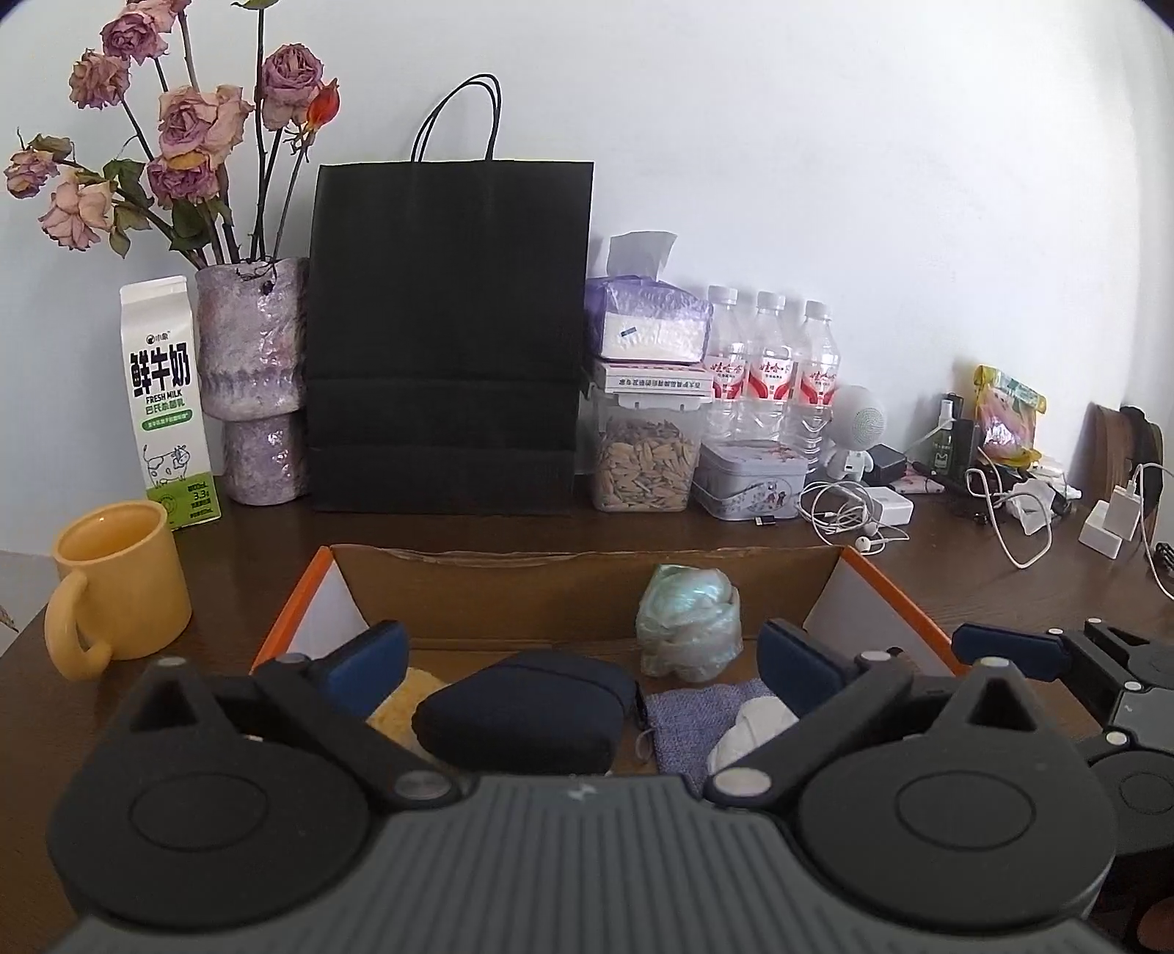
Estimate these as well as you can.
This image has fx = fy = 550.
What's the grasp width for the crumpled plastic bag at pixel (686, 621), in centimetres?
6.1 centimetres
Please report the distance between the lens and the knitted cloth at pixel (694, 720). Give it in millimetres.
268 millimetres
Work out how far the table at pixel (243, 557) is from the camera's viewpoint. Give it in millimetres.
399 millimetres
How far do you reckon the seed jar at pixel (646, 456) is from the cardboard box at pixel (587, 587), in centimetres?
22.4 centimetres
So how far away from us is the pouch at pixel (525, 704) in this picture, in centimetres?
18.3 centimetres
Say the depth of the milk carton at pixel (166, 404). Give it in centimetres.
38.3 centimetres
